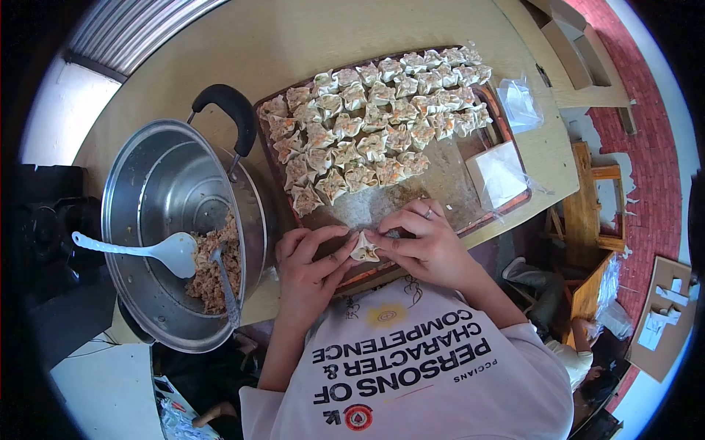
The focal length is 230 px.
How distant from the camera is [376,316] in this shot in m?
0.262

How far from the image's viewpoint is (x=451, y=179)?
298mm

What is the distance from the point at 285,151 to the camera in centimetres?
26.0

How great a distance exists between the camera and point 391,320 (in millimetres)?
250

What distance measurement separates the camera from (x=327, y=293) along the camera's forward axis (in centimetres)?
27.3

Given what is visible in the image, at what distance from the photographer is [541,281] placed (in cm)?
120.3

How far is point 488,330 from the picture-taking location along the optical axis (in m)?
0.205

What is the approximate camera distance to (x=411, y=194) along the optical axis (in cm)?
29.7

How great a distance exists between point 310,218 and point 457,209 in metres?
0.204

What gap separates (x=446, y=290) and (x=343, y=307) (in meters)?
0.154

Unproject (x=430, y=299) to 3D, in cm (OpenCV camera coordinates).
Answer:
(8.6, 9.4, 26.6)

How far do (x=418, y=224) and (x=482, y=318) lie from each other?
5.54 inches

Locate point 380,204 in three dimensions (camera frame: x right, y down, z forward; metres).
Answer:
(0.023, -0.027, 0.294)

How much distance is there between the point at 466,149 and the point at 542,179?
0.642 ft

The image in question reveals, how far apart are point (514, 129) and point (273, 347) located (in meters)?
0.537

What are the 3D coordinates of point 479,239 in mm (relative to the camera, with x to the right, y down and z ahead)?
(188, 22, 327)

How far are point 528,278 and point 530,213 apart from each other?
1381 mm

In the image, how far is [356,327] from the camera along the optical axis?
0.247 metres
